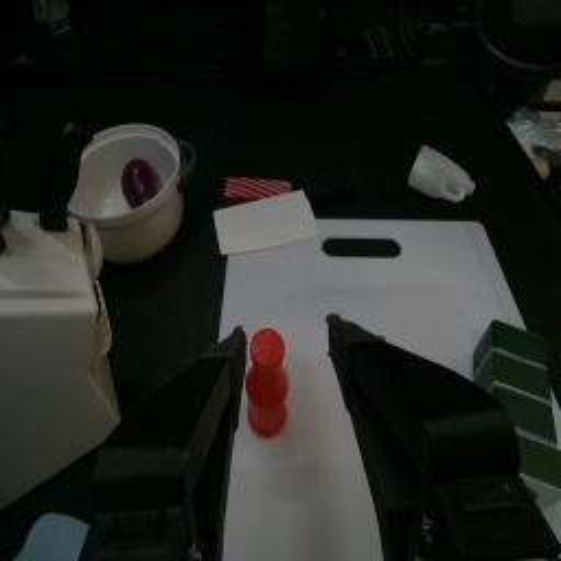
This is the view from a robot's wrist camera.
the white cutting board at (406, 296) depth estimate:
13 inches.
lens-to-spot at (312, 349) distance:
12 inches.
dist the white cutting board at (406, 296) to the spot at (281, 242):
5 inches.
